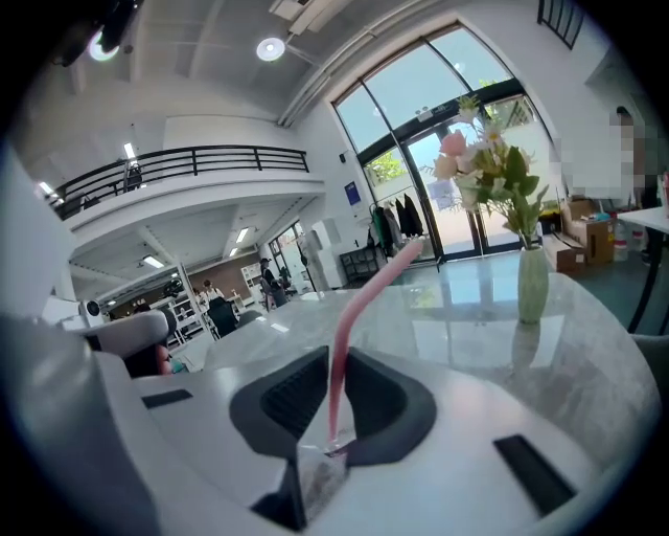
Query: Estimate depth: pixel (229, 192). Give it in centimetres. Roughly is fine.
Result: 223 centimetres
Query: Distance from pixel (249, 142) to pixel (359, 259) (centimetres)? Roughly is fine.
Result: 365 centimetres
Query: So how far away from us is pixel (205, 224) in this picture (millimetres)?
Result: 3003 millimetres
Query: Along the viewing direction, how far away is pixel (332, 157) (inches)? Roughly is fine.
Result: 124 inches
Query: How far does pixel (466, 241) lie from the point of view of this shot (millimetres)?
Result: 2358 millimetres
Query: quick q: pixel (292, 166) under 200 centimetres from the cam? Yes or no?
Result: no
